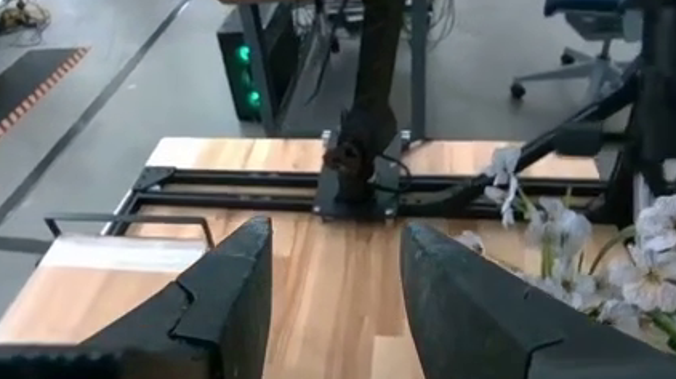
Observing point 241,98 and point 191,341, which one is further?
point 241,98

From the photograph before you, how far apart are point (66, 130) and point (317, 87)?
4.372ft

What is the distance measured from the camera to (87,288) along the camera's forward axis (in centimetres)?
54.3

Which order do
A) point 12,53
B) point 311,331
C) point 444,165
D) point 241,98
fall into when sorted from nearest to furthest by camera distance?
1. point 311,331
2. point 444,165
3. point 241,98
4. point 12,53

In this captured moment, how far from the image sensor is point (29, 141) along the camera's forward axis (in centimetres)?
252.6

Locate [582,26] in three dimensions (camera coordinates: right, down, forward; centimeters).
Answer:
(98.5, -66.4, 213.0)

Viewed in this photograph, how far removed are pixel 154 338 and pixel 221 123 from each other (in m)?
2.519

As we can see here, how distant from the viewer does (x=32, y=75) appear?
303.6cm

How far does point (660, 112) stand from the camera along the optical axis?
1.477ft

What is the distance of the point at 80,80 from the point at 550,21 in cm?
274.2

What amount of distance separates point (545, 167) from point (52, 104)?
9.093ft

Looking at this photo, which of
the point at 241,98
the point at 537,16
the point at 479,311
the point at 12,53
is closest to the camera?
the point at 479,311

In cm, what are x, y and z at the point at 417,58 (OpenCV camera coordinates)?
(26.6, -44.7, 175.7)

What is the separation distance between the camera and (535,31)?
2.882 metres

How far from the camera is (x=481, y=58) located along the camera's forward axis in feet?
8.913

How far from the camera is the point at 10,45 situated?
11.096 feet

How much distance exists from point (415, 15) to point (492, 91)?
96.9 cm

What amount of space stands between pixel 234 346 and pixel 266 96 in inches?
76.82

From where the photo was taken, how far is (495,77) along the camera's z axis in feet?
8.438

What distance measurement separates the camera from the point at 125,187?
7.217ft

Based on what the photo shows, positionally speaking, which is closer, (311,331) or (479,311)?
(479,311)

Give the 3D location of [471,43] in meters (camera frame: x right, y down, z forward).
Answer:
(0.725, -0.799, 2.843)
